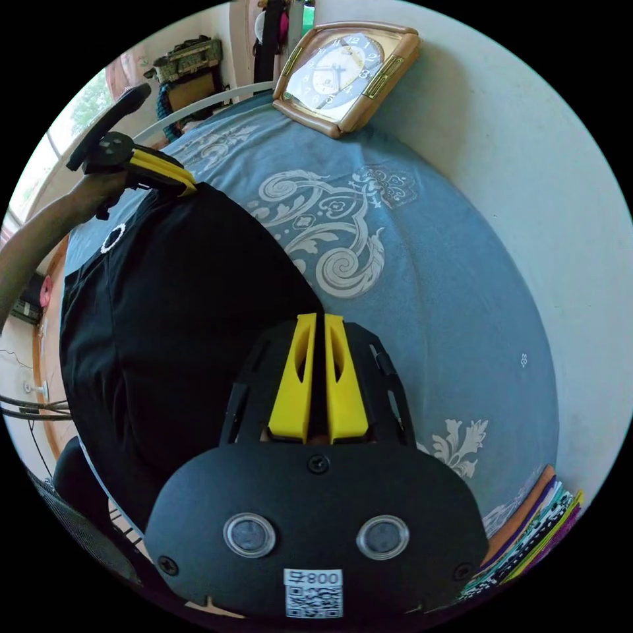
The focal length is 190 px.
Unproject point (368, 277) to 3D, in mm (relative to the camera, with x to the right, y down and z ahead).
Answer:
(64, -60, 240)

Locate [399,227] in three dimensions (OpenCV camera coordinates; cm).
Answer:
(12.6, -15.3, 25.9)

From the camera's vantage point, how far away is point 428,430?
199mm

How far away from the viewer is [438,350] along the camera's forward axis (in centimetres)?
22.1

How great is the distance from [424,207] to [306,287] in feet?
0.907

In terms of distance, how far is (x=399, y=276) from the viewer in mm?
241

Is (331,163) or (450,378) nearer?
(450,378)

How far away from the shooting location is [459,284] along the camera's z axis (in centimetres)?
24.2

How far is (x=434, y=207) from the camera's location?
275 millimetres

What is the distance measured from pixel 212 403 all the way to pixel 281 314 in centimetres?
13.9

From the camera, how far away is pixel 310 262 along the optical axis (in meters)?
0.243

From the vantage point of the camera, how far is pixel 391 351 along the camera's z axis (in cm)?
22.0

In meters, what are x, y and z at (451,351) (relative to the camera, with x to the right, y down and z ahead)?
(0.184, 0.041, 0.221)

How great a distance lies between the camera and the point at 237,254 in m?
0.224

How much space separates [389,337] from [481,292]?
0.654 ft

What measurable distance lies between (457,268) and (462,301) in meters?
0.059

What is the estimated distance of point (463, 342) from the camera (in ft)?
0.735

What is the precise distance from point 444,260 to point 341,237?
172 millimetres

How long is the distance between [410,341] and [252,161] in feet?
1.489
